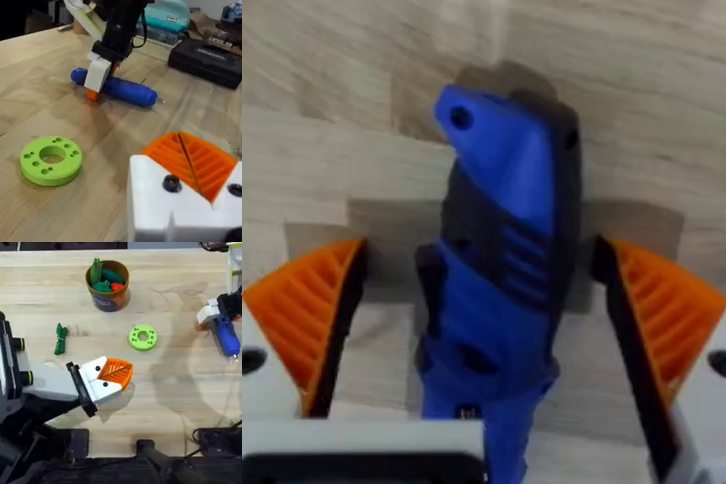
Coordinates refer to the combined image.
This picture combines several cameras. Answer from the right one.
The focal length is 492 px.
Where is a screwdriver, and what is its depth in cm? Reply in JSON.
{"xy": [499, 269], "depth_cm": 17.5}
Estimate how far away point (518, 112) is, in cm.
18.0
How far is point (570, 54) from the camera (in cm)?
17.1
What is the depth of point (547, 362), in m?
0.22
